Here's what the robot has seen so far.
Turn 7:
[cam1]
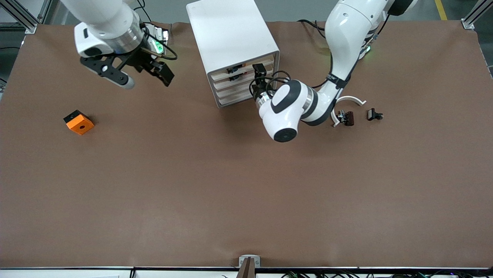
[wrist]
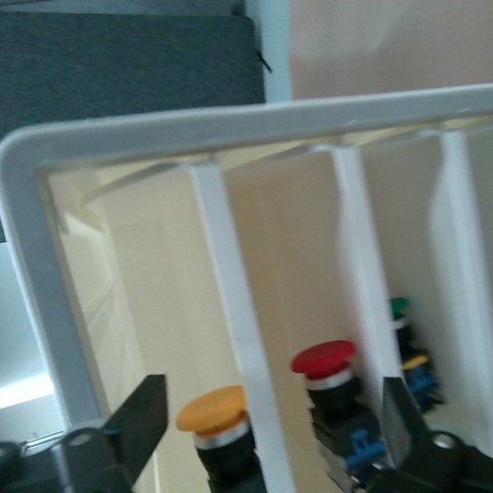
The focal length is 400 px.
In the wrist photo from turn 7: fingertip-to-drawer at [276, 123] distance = 11.6cm
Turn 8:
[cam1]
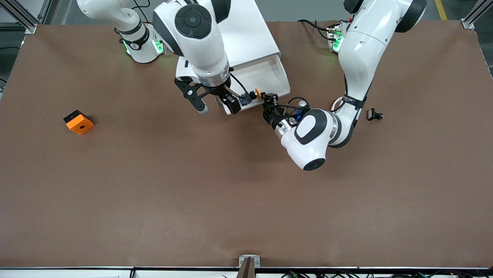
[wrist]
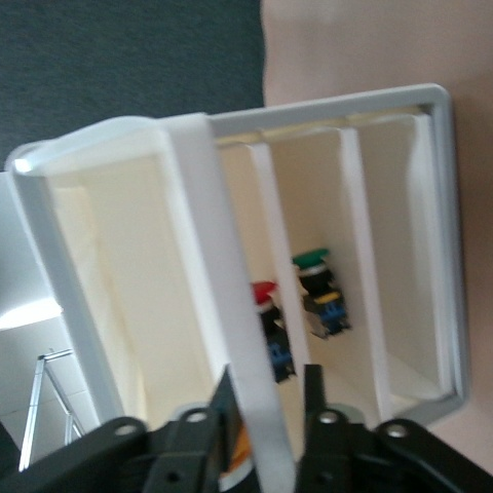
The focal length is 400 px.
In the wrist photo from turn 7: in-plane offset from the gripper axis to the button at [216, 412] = 3.1cm to the left / 2.0cm down
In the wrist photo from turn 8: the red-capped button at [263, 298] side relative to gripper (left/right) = left
